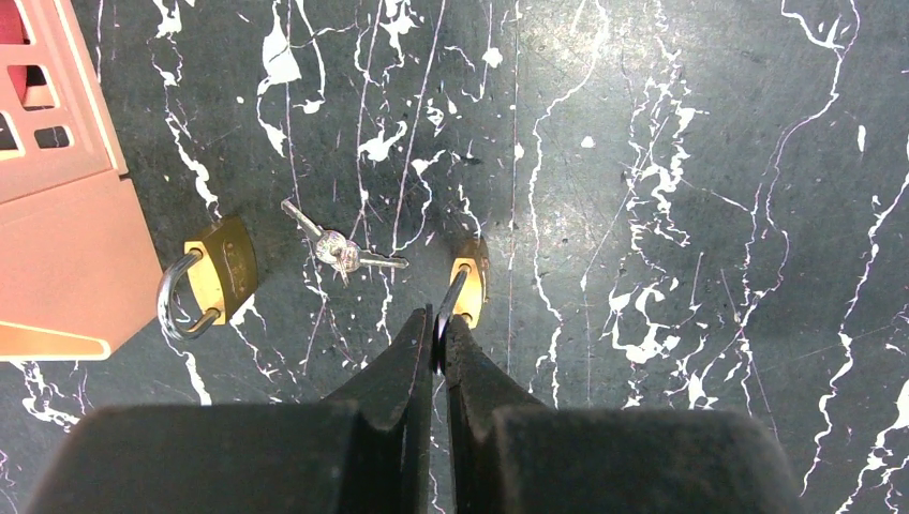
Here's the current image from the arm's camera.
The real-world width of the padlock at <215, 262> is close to 4 centimeters.
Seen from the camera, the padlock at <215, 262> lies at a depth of 18 centimeters.
